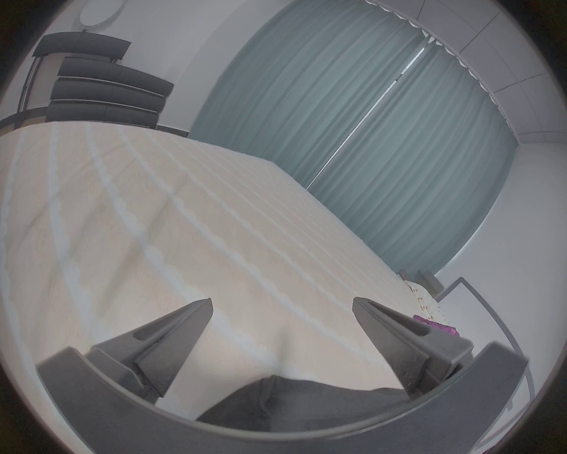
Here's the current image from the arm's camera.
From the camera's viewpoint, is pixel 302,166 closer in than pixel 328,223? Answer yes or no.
No.
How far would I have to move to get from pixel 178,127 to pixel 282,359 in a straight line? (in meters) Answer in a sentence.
It's about 2.243 meters.
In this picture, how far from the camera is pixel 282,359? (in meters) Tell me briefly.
0.120 meters.
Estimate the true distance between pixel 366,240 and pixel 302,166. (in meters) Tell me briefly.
Roughly 0.937 meters in a straight line.
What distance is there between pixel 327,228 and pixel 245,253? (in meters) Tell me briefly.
Somewhere around 0.472 meters.
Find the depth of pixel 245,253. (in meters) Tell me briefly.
Looks like 0.205 meters.
